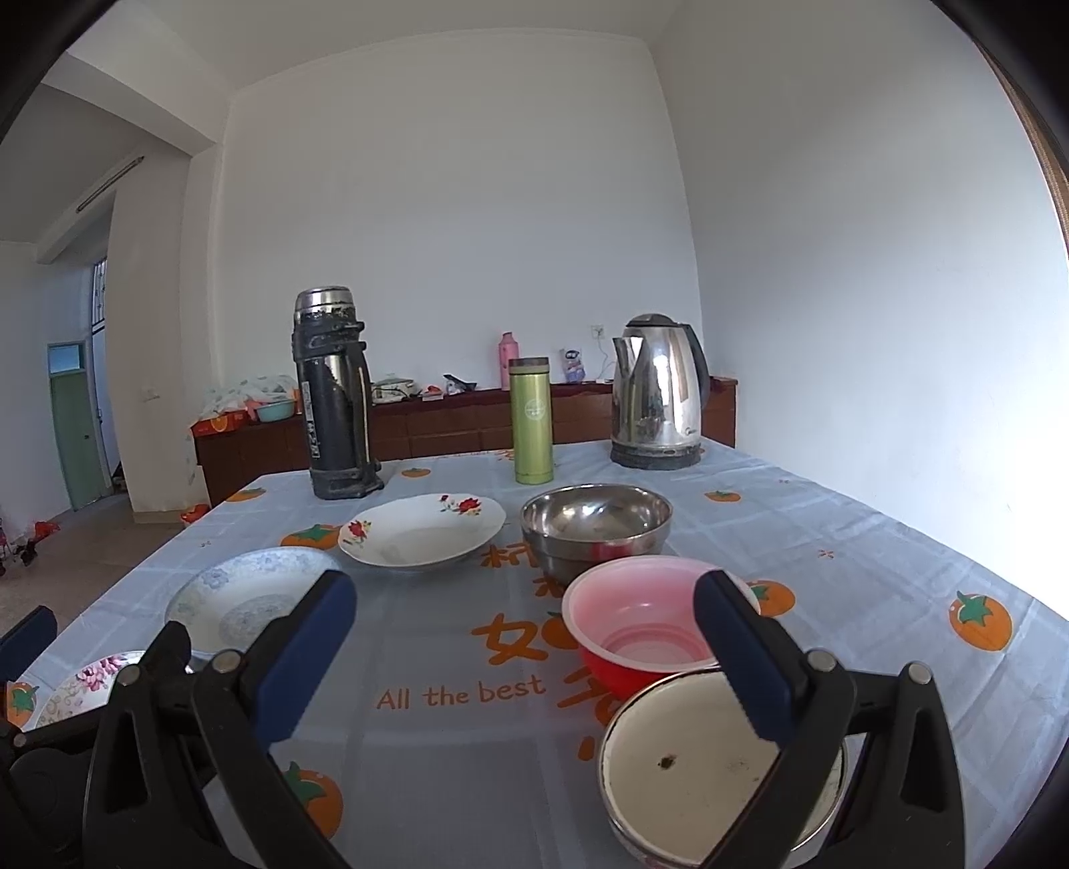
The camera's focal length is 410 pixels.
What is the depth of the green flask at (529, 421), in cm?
59.5
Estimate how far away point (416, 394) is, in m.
2.475
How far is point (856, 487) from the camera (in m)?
1.363
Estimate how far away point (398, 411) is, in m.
2.244
